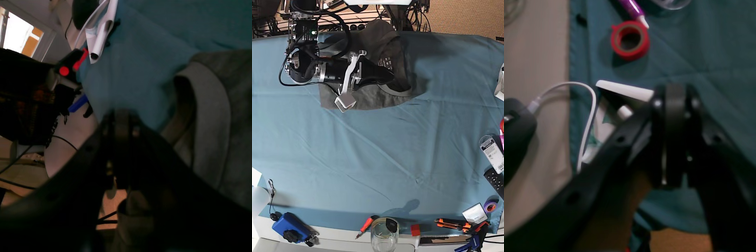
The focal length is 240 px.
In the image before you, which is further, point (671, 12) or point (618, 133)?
point (671, 12)

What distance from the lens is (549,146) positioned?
32.5 centimetres

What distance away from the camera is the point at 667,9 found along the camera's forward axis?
0.998ft

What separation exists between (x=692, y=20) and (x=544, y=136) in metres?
0.239

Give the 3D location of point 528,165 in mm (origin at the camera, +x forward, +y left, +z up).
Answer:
(331, 124, -49)

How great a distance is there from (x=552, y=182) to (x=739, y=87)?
0.254 meters

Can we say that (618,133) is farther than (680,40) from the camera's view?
No

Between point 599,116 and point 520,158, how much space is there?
0.113m

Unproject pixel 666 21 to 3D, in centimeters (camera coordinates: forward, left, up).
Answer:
(30.3, -4.7, 13.6)

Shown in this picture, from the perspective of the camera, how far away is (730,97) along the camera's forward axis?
26.5 cm

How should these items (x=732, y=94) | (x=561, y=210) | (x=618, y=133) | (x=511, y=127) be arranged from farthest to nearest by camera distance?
(x=511, y=127) > (x=732, y=94) > (x=618, y=133) > (x=561, y=210)

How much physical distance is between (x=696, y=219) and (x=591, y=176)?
0.223 meters

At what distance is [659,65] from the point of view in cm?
29.7

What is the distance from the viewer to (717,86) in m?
0.271

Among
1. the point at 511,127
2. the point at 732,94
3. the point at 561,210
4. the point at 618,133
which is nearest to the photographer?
the point at 561,210

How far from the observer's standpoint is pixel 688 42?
290 mm

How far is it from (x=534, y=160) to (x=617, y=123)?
0.118 m

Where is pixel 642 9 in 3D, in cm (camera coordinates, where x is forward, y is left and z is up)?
(31.5, -1.7, 15.3)

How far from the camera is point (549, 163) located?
0.322m

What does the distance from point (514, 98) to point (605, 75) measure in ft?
0.427

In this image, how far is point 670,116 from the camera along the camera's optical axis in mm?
94

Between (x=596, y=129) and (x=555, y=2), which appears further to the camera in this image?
(x=555, y=2)

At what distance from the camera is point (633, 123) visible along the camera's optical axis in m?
0.094
